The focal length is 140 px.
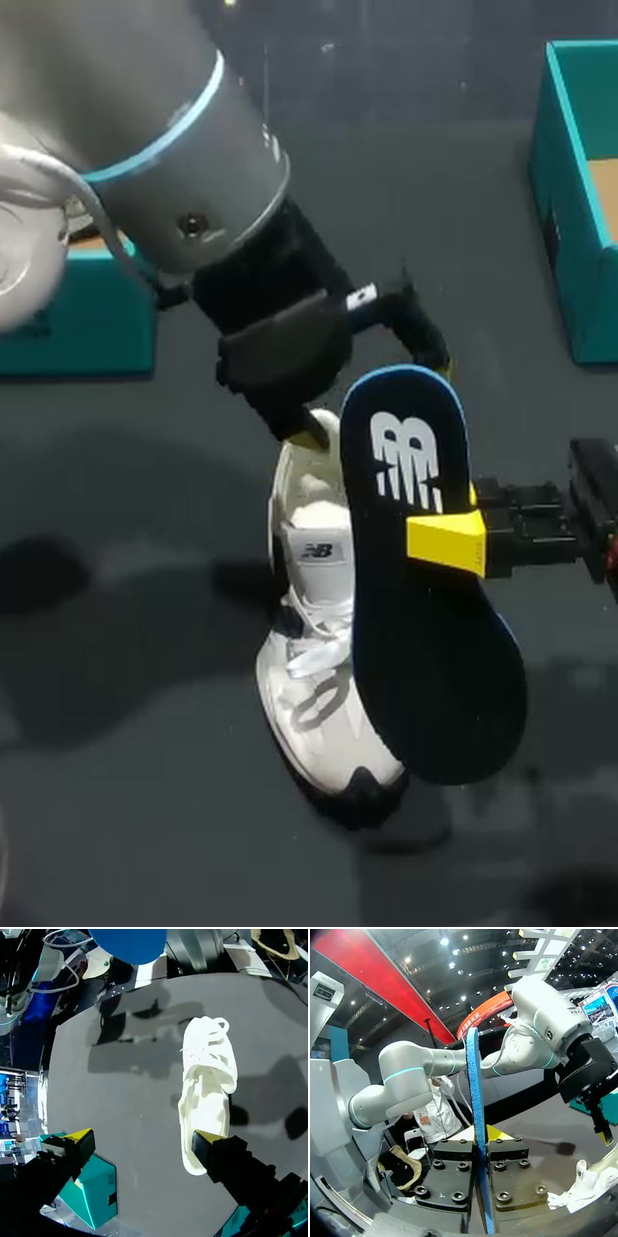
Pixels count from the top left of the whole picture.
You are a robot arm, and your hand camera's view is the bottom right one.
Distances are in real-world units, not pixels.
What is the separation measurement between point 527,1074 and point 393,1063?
8.526 ft

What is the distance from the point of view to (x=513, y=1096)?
101.44 inches

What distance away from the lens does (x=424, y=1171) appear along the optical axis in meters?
1.467

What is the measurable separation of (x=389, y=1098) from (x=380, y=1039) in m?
7.315

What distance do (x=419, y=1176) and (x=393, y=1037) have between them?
21.023 ft

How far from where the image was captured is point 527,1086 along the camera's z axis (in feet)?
8.235

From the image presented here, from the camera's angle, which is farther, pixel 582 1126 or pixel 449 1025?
pixel 449 1025

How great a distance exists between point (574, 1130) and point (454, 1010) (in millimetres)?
7042

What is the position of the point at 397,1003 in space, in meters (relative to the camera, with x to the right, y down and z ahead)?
(-2.978, -3.272, 4.573)

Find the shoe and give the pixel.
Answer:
(600,1179)

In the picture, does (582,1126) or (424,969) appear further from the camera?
(424,969)

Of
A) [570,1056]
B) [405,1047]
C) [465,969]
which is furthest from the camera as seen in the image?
[465,969]

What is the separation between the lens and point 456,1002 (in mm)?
5905

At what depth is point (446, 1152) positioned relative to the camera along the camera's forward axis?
79mm

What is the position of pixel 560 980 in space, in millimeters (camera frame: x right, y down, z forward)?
(5279, -5855, 4567)

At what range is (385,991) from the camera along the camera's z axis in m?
3.698

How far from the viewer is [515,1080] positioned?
99.61 inches

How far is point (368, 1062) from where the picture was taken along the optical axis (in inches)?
208.16

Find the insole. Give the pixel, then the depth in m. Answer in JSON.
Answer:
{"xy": [477, 1122], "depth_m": 0.092}
